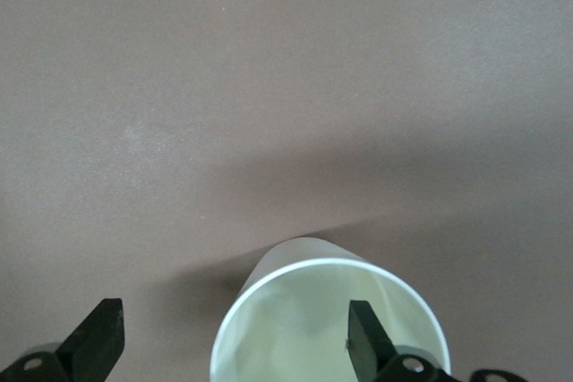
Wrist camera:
The white cup located at <280, 355> is on the left or the right of the end effector? Answer in a sentence. Compared with the jaws, the white cup located at <280, 355> is off to the right.
In the wrist cam, what up/down offset separates the end effector's pointing axis from the white cup located at <280, 355>? Answer in a sentence. The gripper's vertical error to the white cup located at <280, 355>, expressed in its own frame, is 0.026 metres down.
depth from camera for the white cup located at <280, 355>
Answer in a sentence. The camera is separated from the white cup located at <280, 355> by 0.185 metres.
